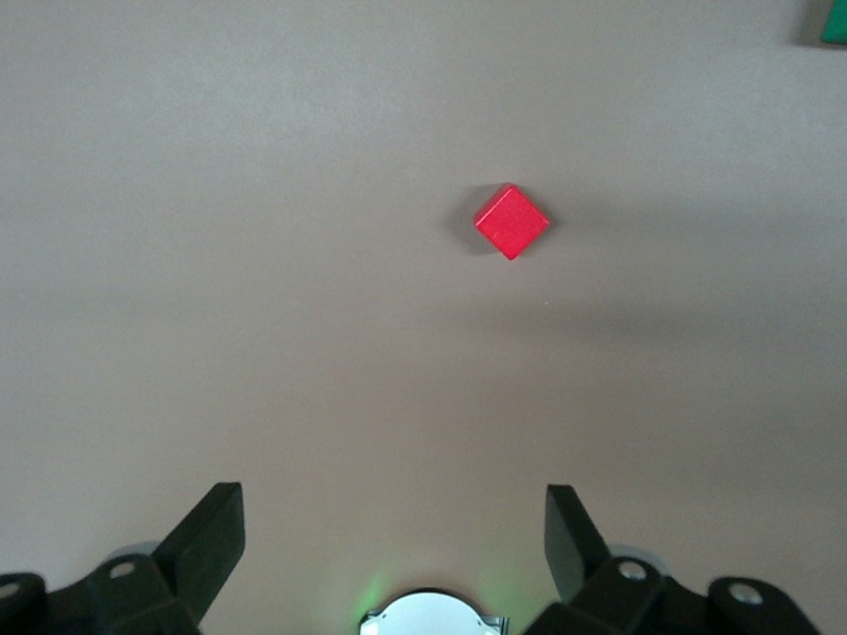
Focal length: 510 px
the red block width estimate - 5.4 cm
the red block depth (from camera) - 46.2 cm
